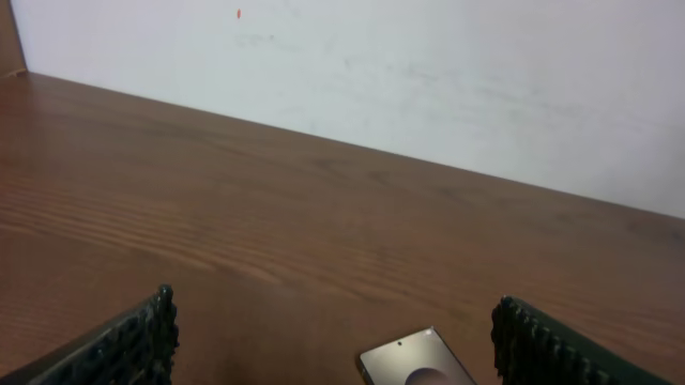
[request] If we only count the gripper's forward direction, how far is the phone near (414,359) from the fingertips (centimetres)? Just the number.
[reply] 11.3
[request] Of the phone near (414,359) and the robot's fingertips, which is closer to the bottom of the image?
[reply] the phone near (414,359)
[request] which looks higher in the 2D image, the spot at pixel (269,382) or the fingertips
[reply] the fingertips
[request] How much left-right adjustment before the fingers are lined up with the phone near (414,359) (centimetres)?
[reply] 5.4 to the right
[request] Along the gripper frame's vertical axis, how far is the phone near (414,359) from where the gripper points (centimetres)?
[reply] 16.2 down
